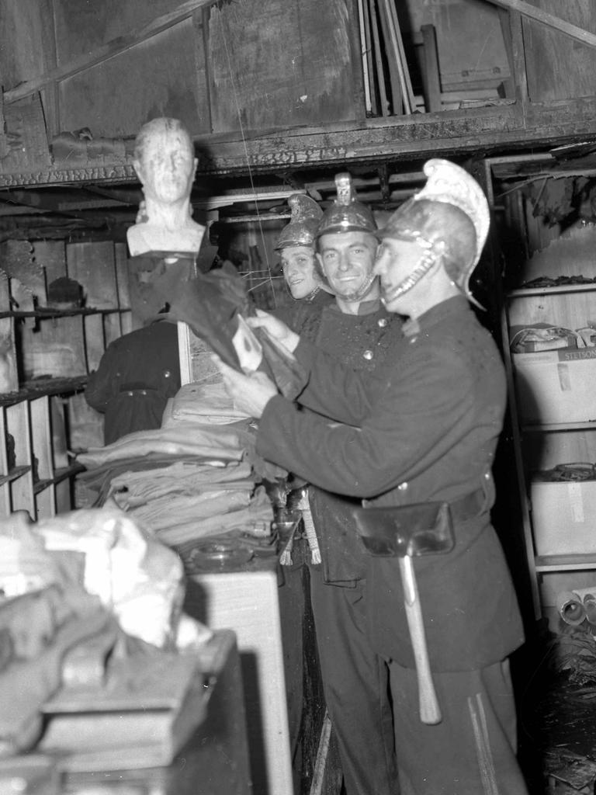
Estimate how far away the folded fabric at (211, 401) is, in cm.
257.0
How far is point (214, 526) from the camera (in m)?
2.242
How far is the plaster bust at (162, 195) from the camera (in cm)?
202.7
